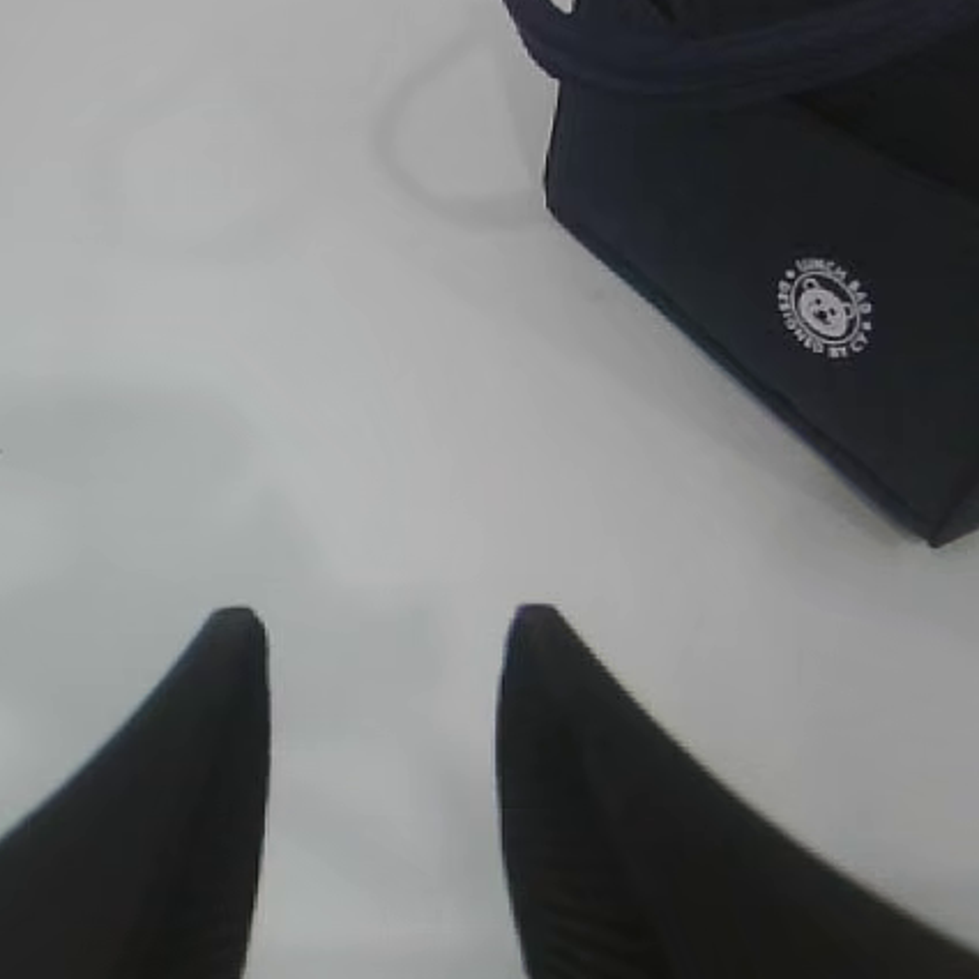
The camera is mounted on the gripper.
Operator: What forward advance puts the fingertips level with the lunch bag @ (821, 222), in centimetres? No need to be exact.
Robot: Estimated 24 centimeters.
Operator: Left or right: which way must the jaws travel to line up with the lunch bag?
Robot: I'd say right.
